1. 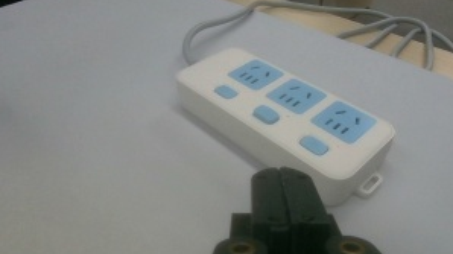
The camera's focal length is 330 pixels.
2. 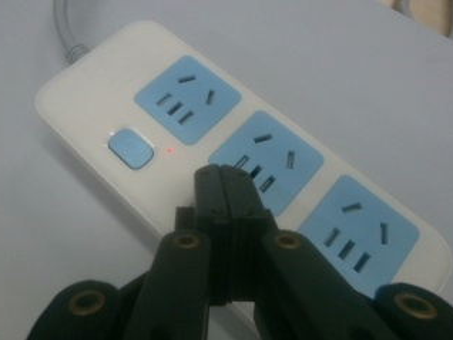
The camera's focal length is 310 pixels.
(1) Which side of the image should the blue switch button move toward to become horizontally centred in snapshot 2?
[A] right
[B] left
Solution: A
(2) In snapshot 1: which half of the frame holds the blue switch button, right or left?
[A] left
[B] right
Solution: B
